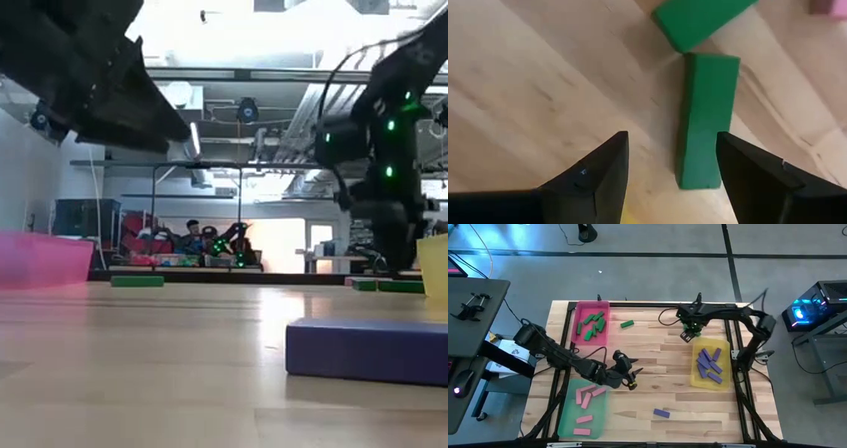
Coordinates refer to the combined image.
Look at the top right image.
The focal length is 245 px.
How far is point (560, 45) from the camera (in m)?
0.125
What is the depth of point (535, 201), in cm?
3.6
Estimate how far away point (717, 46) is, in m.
0.140
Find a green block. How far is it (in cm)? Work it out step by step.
Pixel: (702, 117)
Endpoints: (680, 120), (730, 124)
Size in pixels = √((730 − 680)² + (124 − 120)²) = 50 px
Physical size ≈ 2.8 cm
Depth = focal length × physical size ÷ size in pixels = 245 × 2.8 ÷ 50 = 13.7 cm
